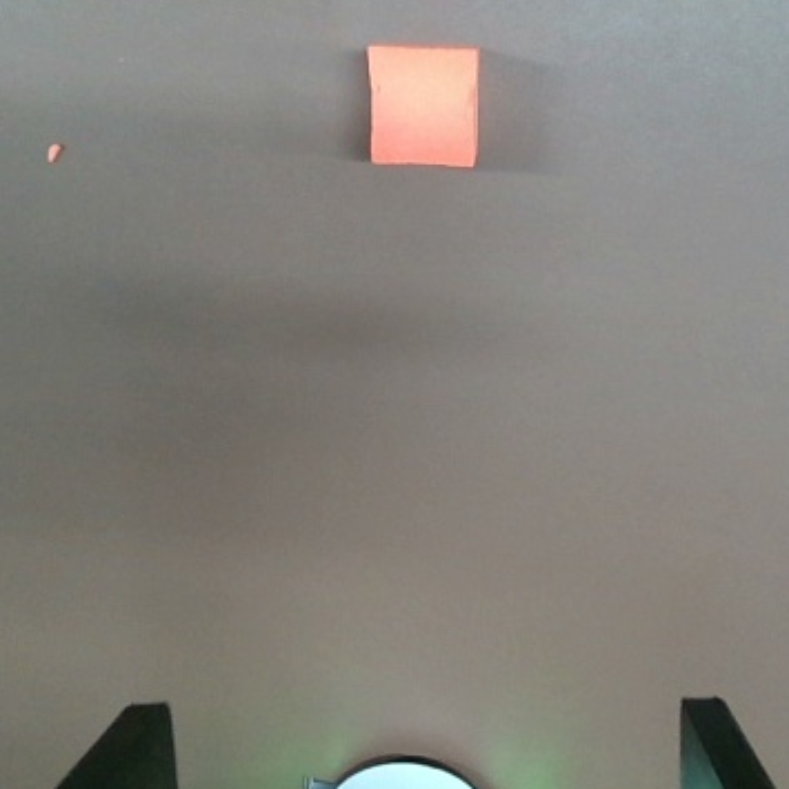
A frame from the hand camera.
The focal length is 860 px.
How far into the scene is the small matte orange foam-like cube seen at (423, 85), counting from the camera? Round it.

47 cm.

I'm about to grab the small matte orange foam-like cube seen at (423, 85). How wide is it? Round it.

6 cm.

